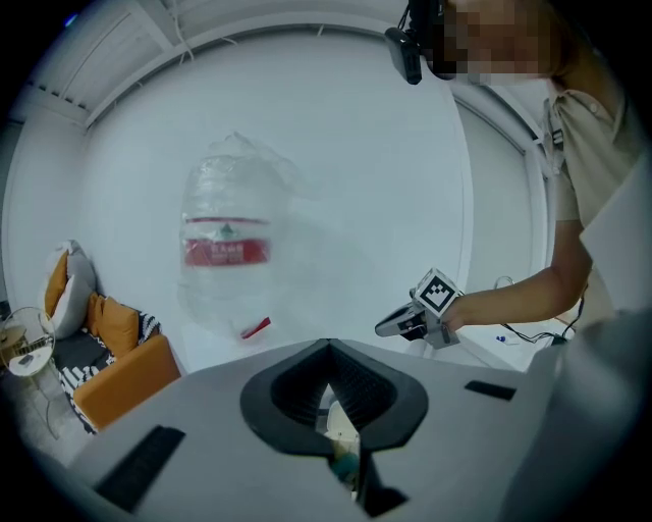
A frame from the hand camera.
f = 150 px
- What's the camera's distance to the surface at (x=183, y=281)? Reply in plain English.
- Close to 11.0 in.
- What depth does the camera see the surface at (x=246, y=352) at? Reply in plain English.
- That's 13.7 in.
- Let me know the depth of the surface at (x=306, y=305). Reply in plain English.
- About 27.5 in from the camera.
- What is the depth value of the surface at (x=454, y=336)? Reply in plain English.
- I'd say 9.7 in.
